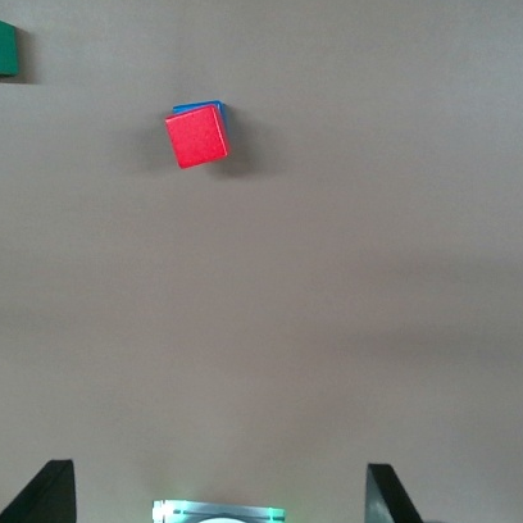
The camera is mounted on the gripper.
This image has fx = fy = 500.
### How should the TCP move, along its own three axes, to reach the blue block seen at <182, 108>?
2.5 in left / 8.3 in up / 14.6 in forward

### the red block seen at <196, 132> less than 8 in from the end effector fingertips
no

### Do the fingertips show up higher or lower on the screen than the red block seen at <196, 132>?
lower

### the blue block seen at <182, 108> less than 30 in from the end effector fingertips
yes

